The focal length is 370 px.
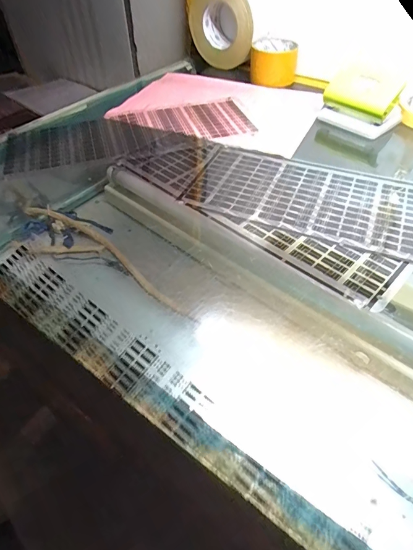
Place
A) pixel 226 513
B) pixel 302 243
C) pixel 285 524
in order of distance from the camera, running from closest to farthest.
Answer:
pixel 285 524 → pixel 302 243 → pixel 226 513

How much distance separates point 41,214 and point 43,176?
0.076 metres

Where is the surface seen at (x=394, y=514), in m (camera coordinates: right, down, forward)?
(0.181, 0.231, 0.355)

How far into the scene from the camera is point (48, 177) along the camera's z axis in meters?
0.669

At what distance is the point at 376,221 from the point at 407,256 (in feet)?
0.175

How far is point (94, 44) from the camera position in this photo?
1.007 meters

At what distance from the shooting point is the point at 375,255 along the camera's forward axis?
35.8cm

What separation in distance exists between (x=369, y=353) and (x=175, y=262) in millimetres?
312

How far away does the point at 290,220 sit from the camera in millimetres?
397

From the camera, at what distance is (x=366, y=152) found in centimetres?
53.6

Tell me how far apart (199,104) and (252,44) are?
0.164 metres

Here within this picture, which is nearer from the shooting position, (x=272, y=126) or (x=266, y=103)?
(x=272, y=126)

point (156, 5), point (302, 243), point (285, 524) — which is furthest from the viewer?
point (156, 5)

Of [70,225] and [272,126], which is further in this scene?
[70,225]

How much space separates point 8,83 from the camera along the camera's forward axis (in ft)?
4.194

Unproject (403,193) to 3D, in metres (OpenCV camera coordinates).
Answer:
(0.228, -0.094, 0.426)

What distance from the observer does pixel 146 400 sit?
25.7 centimetres

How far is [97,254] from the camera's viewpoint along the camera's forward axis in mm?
603

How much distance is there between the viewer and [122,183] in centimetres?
64.6

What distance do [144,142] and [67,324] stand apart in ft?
1.002

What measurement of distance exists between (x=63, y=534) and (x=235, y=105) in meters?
0.663

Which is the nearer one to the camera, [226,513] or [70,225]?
[226,513]

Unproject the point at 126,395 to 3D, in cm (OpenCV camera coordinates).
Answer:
(-5.7, 8.5, 26.1)
